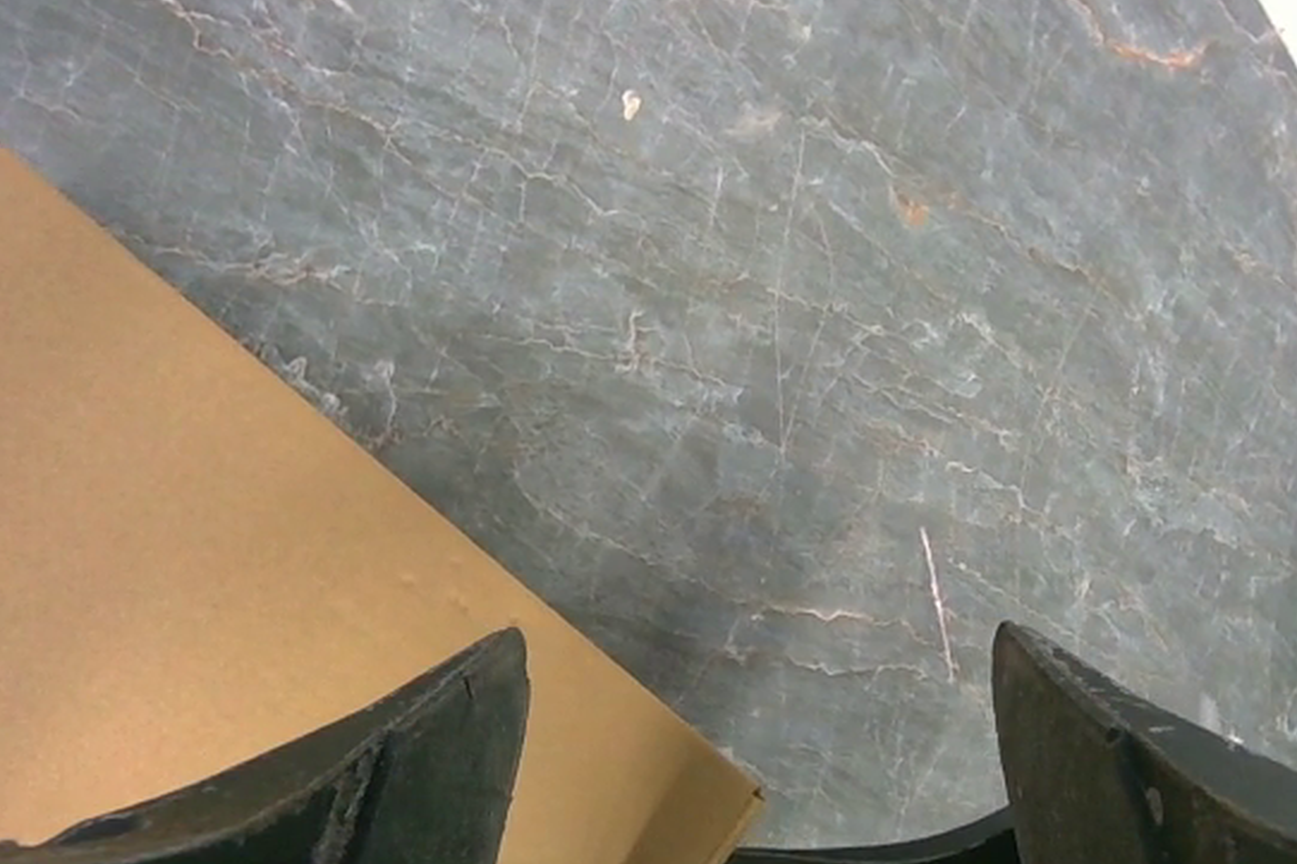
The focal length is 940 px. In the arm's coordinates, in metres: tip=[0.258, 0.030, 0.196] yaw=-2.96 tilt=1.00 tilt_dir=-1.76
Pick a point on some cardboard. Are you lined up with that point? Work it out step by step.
Cardboard: at (216, 580)
Spot straight below the gripper: (542, 618)
Error right in the picture ~ -0.077 m
Error up in the picture ~ 0.012 m
Picture right, in the arm's axes = (cos(yaw), sin(yaw)) = (cos(-2.96), sin(-2.96)) = (-0.984, -0.181)
Picture up, in the arm's axes = (-sin(yaw), cos(yaw)) = (0.181, -0.984)
Move = error right * picture right + error up * picture up = -0.077 * (-0.984, -0.181) + 0.012 * (0.181, -0.984) = (0.078, 0.002) m
Goal = tip + move = (0.258, 0.030) + (0.078, 0.002) = (0.336, 0.032) m
Length of the move = sqrt(0.078**2 + 0.002**2) = 0.078 m
Lined up (within 0.02 m)? 0.078 >= 0.02, so no
